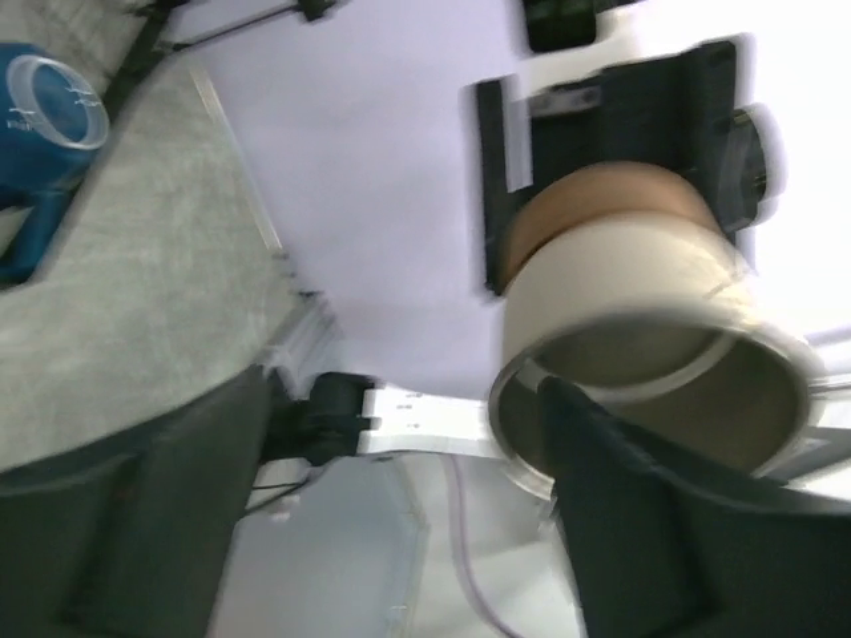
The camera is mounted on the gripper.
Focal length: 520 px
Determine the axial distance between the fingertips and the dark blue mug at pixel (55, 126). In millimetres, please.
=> The dark blue mug at pixel (55, 126) is 159 millimeters ahead.
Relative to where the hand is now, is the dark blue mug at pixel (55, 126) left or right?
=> Left!
